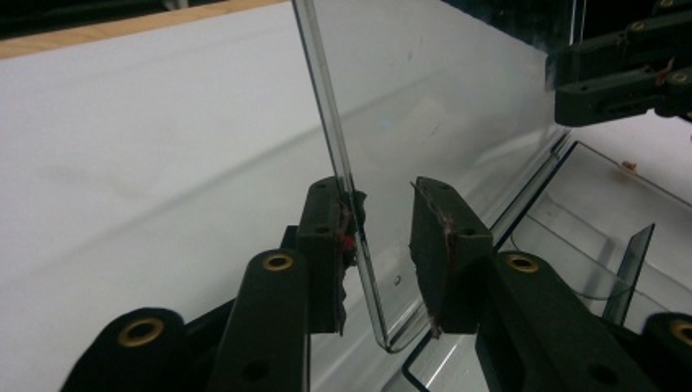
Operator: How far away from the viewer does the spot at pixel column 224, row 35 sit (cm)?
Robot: 31.0
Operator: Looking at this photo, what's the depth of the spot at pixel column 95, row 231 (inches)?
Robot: 6.6
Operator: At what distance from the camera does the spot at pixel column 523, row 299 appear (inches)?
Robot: 2.4
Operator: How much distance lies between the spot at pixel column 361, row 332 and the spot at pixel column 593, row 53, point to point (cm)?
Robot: 19.0
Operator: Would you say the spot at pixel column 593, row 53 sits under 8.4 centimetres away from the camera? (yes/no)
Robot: No
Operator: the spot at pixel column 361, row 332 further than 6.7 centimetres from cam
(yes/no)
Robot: Yes
